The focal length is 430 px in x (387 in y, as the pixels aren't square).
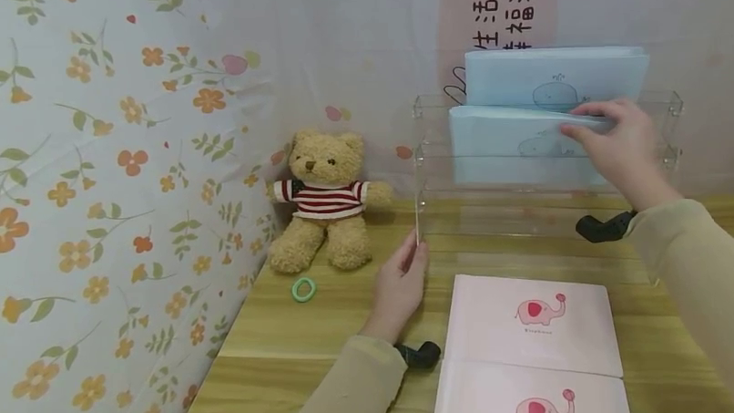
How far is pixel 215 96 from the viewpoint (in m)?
0.616

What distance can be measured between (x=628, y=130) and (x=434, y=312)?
394mm

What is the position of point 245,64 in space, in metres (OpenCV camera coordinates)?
(-0.162, -0.214, 0.592)

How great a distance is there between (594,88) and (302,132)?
48.4 cm

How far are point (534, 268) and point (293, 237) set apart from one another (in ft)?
1.320

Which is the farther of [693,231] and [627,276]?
[627,276]

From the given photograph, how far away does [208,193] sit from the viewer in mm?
666

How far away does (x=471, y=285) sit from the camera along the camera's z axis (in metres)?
0.649

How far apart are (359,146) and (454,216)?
0.224m

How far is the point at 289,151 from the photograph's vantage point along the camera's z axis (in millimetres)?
772

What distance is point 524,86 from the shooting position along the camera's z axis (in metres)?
0.527

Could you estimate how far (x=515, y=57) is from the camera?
19.93 inches

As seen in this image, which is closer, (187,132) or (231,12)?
(231,12)

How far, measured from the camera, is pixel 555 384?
523mm

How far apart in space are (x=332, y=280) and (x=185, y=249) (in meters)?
0.228

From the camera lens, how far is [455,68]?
23.79 inches

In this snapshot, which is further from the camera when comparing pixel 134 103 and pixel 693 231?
pixel 134 103

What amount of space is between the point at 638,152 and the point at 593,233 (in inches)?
4.37

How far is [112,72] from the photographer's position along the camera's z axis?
1.655 feet

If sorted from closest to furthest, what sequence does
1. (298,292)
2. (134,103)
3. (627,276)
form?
(134,103) < (627,276) < (298,292)

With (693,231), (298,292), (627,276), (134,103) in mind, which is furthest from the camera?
(298,292)

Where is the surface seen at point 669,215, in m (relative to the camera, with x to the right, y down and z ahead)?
(0.288, 0.012, 0.372)

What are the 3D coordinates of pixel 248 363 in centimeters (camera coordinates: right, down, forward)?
(-15.6, 23.6, 65.5)
